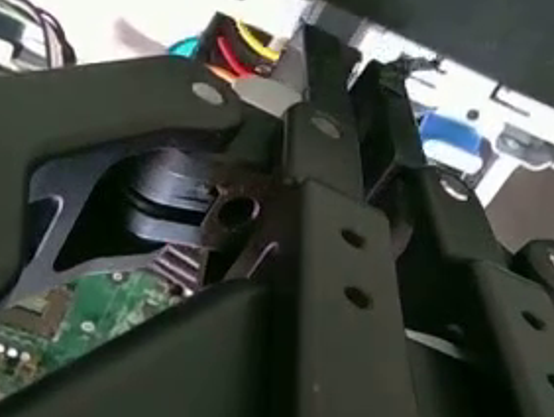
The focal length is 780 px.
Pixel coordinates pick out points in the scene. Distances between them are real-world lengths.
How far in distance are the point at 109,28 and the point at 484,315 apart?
0.288 m

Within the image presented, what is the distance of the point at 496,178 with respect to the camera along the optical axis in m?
0.206

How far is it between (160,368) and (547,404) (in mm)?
40

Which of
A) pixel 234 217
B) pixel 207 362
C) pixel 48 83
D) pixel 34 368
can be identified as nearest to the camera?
pixel 207 362

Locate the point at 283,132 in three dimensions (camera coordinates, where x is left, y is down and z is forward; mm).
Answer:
(-1, -12, 121)

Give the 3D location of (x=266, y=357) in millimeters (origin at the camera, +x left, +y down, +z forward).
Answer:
(1, 15, 80)

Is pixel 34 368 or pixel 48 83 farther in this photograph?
pixel 34 368

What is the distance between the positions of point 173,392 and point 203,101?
0.054 metres

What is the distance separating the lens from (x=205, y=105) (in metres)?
0.115

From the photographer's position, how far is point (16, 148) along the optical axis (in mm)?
86

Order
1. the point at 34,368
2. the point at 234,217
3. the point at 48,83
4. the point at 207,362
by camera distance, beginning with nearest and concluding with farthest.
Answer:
the point at 207,362
the point at 48,83
the point at 234,217
the point at 34,368

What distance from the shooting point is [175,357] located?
0.248ft

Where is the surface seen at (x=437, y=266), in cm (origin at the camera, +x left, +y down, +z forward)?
(-2.3, 0.8, 11.1)

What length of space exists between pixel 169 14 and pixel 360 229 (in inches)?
10.60

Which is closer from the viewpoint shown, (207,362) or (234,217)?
(207,362)

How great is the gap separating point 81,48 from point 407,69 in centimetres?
22.1

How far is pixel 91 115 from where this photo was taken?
0.318 ft

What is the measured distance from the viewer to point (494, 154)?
0.202m

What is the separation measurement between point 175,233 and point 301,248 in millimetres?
35

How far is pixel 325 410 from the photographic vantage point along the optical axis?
0.069 meters

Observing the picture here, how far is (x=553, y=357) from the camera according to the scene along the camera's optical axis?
90 mm

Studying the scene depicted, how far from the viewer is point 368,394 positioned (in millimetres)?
73
